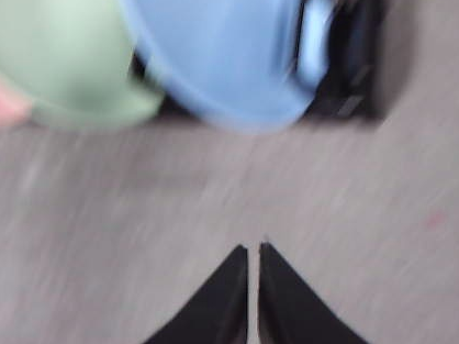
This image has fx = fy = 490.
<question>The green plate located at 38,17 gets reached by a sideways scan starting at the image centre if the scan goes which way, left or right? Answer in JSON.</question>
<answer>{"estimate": "left"}</answer>
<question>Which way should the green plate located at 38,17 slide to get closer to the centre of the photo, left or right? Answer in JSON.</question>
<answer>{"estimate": "right"}</answer>
